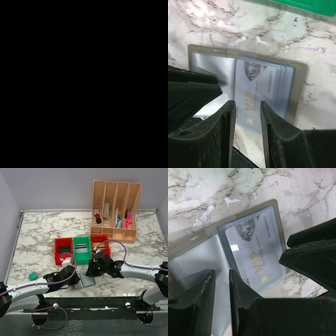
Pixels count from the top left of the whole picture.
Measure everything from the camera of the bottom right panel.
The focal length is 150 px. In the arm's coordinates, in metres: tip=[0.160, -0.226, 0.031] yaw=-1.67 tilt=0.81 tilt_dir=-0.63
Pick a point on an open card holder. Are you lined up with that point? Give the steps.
Open card holder: pixel (185, 259)
Spot straight below the gripper: (215, 268)
Offset right in the image: about -0.030 m
Offset up in the image: about 0.013 m
Image right, in the arm's axes = (cos(yaw), sin(yaw)) = (cos(-1.67), sin(-1.67)) = (-0.099, -0.995)
Image up, in the arm's axes = (-sin(yaw), cos(yaw)) = (0.995, -0.099)
Move = offset right * image right + offset up * image up = -0.030 * (-0.099, -0.995) + 0.013 * (0.995, -0.099) = (0.016, 0.029) m
New position = tip + move = (0.160, -0.226) + (0.016, 0.029) = (0.176, -0.197) m
Distance to move = sqrt(0.016^2 + 0.029^2) = 0.033 m
Lined up (within 0.02 m)? 0.033 >= 0.02, so no
